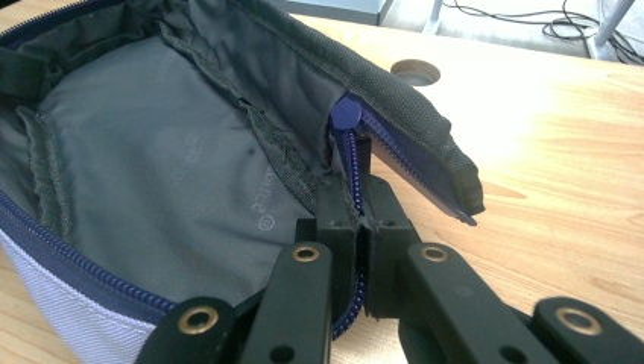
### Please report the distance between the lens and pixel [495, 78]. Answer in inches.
12.8 in

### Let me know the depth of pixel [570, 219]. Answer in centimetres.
22.0 cm

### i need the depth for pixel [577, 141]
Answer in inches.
10.5 in

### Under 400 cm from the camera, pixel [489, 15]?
Yes

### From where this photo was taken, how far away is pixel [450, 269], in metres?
0.065 m

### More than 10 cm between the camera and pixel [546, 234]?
Yes

